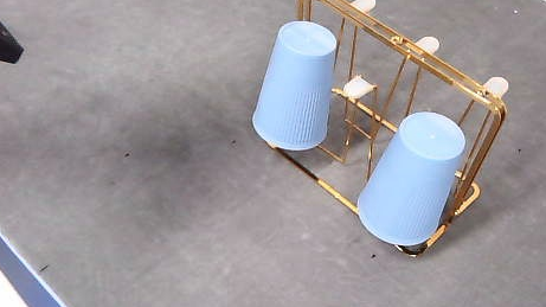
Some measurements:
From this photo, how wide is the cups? 65 millimeters
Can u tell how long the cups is 124 millimeters
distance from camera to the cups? 486 millimeters
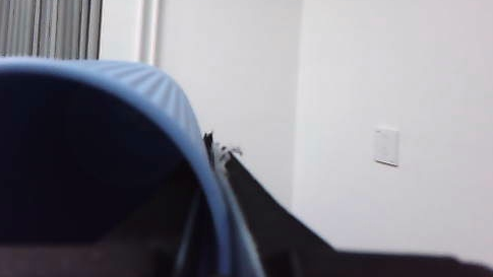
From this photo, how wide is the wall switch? 73 millimeters
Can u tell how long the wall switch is 102 millimeters
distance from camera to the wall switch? 1275 millimeters
